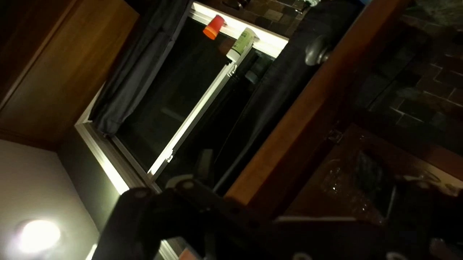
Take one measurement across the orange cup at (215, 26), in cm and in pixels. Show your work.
Physical size ~ 13.5 cm
Endpoints: (207, 37), (222, 17)
Size in the image = sqrt((222 - 207)**2 + (37 - 17)**2) = 25 px
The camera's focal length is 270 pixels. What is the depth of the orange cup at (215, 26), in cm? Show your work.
Distance from the camera = focal length * physical size / size in the image = 270 * 13.5 / 25 = 145.8 cm
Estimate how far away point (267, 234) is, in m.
0.077
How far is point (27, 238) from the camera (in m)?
1.139
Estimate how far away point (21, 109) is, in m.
1.583
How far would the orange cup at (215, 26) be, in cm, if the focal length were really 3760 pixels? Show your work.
Distance from the camera = focal length * physical size / size in the image = 3760 * 13.5 / 25 = 2030.4 cm
